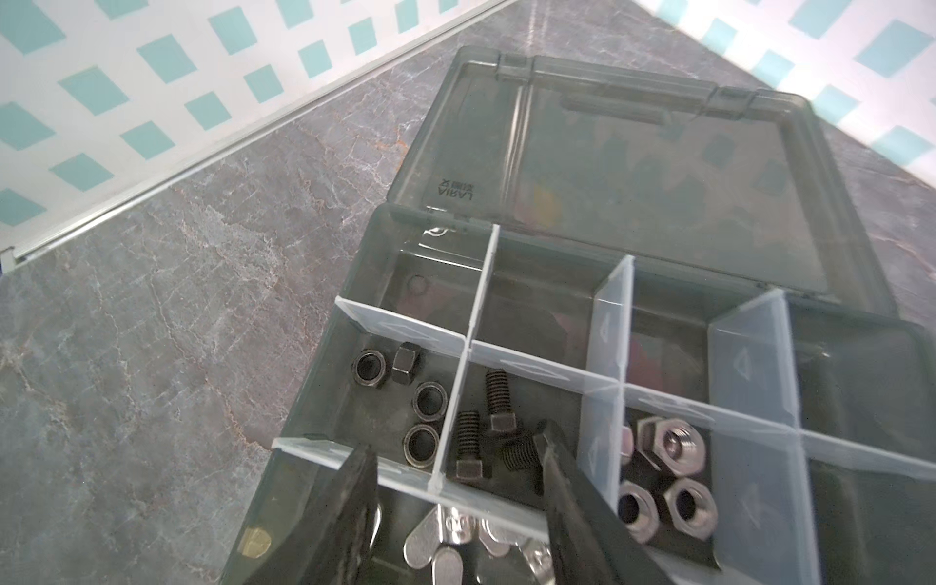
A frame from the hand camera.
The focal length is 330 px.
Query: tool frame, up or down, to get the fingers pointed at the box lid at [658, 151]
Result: up
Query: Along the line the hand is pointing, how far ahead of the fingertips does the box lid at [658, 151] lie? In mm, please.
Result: approx. 223 mm
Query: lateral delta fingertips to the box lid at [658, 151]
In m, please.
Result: 0.168 m to the right
